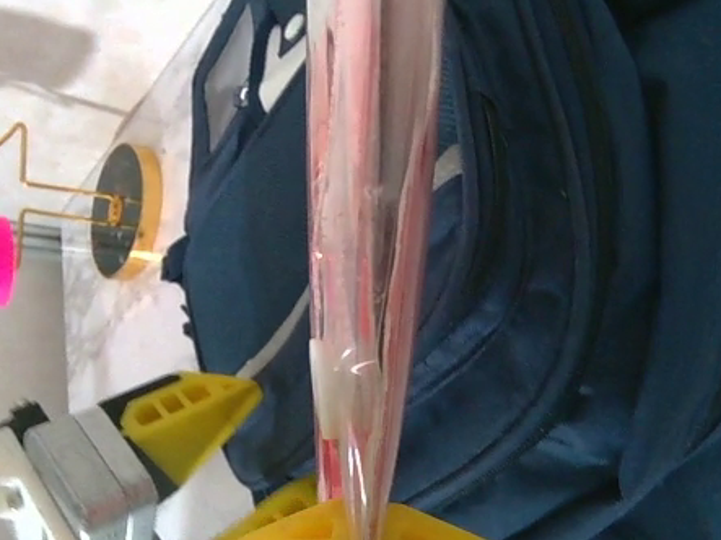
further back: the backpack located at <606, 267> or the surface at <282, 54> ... surface at <282, 54>
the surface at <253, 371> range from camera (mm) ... 323
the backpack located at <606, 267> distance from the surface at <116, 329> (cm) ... 66
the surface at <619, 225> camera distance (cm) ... 19
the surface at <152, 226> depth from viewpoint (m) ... 0.68
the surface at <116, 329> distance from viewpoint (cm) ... 74
